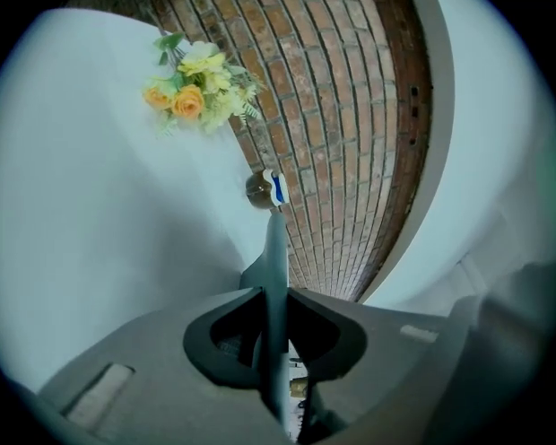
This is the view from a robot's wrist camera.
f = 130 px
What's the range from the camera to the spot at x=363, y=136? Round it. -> 39 cm
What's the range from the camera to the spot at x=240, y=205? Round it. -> 27 cm
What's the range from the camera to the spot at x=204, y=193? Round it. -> 17 cm
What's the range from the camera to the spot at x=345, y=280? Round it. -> 121 cm
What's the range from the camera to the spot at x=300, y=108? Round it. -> 34 cm
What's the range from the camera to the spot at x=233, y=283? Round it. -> 20 cm
